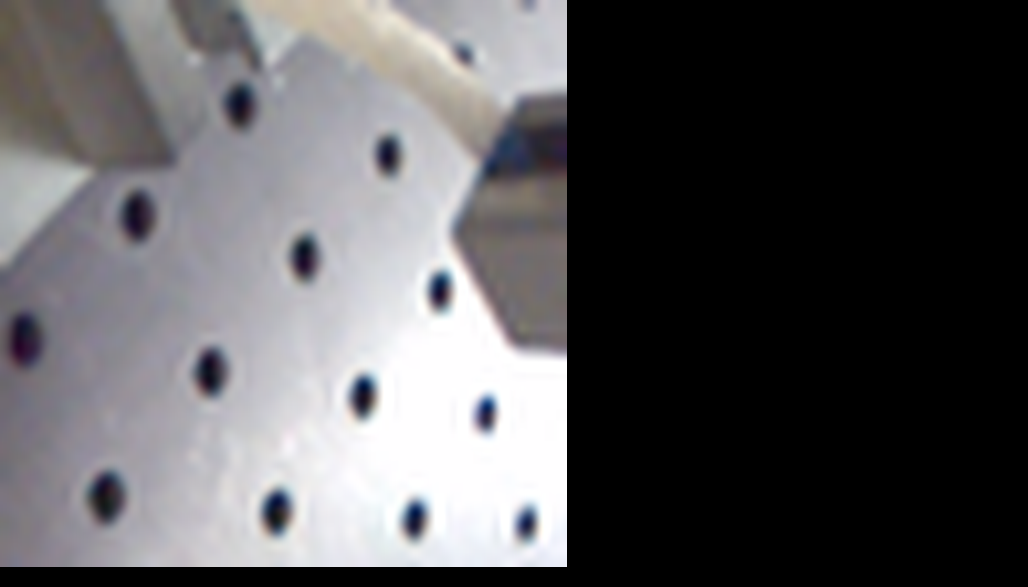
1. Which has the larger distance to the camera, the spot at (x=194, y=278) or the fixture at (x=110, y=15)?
The spot at (x=194, y=278).
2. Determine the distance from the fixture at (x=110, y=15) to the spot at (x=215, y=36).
Approximately 31 mm.
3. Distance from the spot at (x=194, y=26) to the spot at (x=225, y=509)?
Approximately 63 mm.
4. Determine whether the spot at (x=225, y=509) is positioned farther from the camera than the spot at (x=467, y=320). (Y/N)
N.
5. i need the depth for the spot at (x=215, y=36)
Approximately 171 mm.
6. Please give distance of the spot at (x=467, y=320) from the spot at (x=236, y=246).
Approximately 59 mm.
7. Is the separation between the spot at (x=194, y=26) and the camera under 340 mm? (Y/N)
Y.
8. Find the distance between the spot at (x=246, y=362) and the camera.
Approximately 193 mm.
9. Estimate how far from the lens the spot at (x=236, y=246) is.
Approximately 190 mm.
